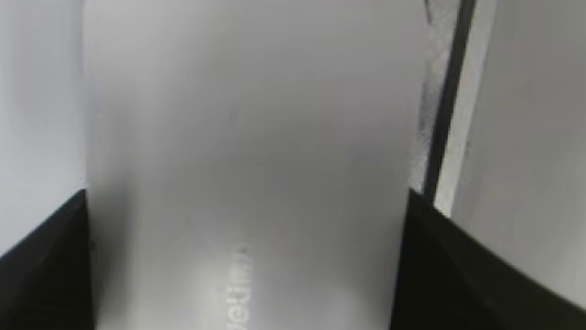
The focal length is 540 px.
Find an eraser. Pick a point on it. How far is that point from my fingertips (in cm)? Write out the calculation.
Where the fingertips would meet: pixel (240, 223), depth ≈ 12.1 cm
Eraser: pixel (249, 165), depth ≈ 10.1 cm
Forward = object depth − fingertip depth = 10.1 − 12.1 = -2.0 cm
Right of the fingertips ≈ 0.2 cm
Down from the fingertips ≈ -1.5 cm
Total distance = √(forward² + right² + down²) = √((-2.0)² + 0.2² + (-1.5)²) = 2.5 cm
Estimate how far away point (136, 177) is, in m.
0.102
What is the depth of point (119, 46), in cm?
9.7
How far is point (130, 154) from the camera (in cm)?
10.1
